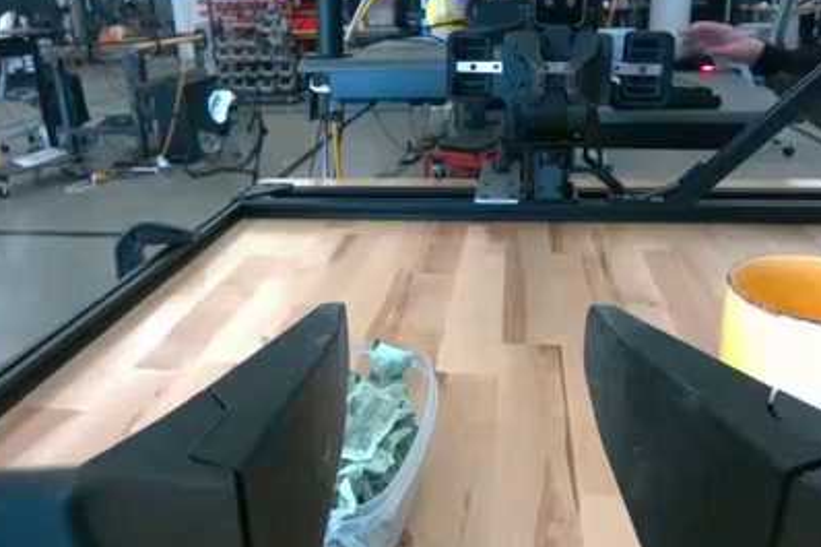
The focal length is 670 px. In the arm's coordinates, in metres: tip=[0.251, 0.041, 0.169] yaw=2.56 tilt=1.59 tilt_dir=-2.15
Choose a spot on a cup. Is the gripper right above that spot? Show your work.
Cup: pixel (795, 347)
Spot straight below the gripper: below the image
Gap right in the image ≈ 0.147 m
Gap up in the image ≈ 0.147 m
Image right, in the arm's axes = (cos(yaw), sin(yaw)) = (cos(2.56), sin(2.56)) = (-0.836, 0.549)
Image up, in the arm's axes = (-sin(yaw), cos(yaw)) = (-0.549, -0.836)
Move = gap right · image right + gap up · image up = 0.147 · (-0.836, 0.549) + 0.147 · (-0.549, -0.836) = (-0.204, -0.042) m
Target = tip + move = (0.251, 0.041) + (-0.204, -0.042) = (0.047, -0.001) m
Distance to move = √((-0.204)² + (-0.042)²) = 0.208 m
Lined up (within 0.02 m)? 0.208 ≥ 0.02, so no
